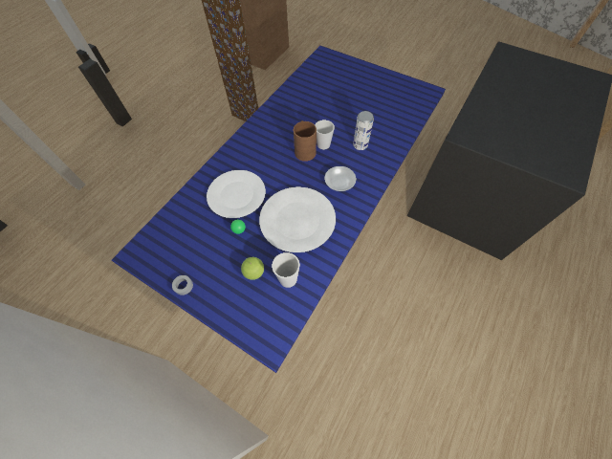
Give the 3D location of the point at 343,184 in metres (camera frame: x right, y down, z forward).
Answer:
(0.125, -0.151, 1.077)

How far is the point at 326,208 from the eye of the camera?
1.019 metres

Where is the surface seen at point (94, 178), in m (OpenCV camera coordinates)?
(-1.414, -0.341, 2.164)

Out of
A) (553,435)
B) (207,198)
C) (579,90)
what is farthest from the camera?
(579,90)

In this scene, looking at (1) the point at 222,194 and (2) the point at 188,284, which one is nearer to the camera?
(2) the point at 188,284

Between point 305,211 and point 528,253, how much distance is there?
1.535 meters

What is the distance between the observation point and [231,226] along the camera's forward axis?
96.8 centimetres

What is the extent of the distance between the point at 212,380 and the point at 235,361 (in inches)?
5.13

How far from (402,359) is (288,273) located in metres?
0.990

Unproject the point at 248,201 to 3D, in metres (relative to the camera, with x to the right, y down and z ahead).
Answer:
(-0.187, -0.091, 1.048)

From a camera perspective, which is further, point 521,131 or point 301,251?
point 521,131

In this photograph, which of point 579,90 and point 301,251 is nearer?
point 301,251

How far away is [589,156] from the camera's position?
4.485 feet

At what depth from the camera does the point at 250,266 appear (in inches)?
34.63

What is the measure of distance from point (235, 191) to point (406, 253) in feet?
3.839

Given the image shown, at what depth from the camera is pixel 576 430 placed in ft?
4.722

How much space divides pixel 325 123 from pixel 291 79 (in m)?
0.364

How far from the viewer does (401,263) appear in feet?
6.033

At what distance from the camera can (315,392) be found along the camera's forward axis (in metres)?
1.526

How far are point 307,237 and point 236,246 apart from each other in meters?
0.214

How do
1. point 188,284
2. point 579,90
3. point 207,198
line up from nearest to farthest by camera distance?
point 188,284, point 207,198, point 579,90

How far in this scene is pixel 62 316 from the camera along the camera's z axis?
1.718 meters

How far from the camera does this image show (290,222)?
39.68 inches
